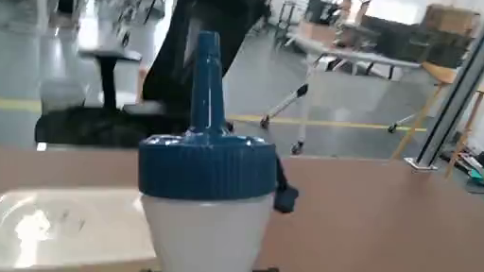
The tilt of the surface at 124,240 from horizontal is 2°.
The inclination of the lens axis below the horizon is 24°.
